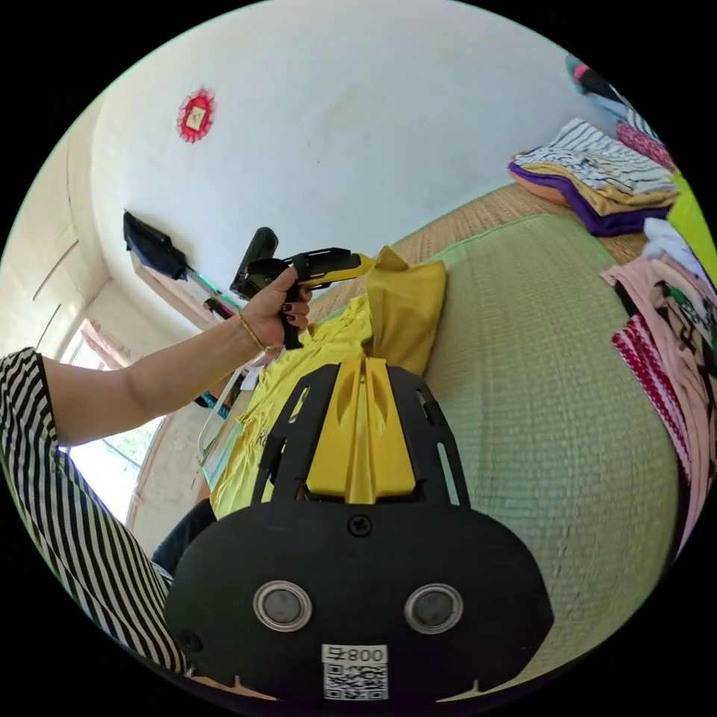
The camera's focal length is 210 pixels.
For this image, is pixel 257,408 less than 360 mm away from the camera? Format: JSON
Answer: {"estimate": false}
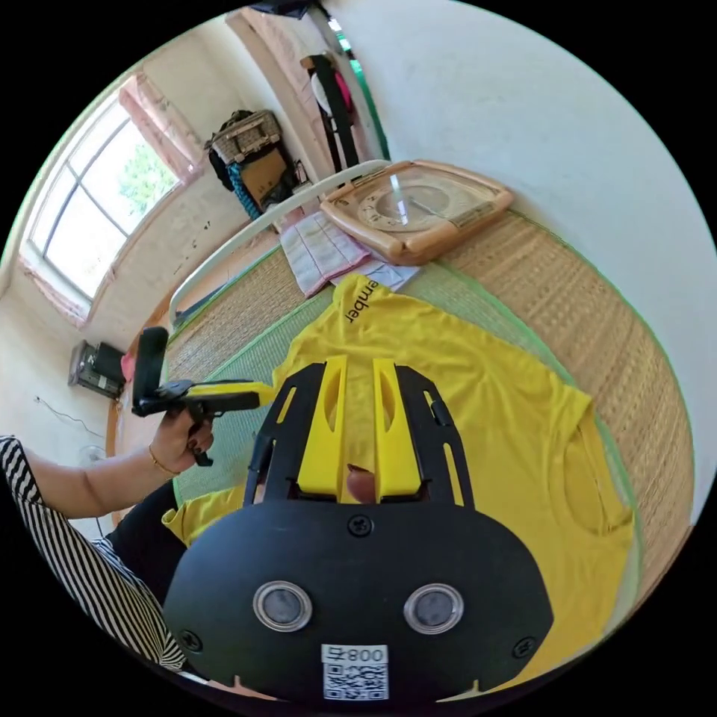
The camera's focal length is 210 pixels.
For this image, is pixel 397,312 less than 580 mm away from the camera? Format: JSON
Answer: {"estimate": true}
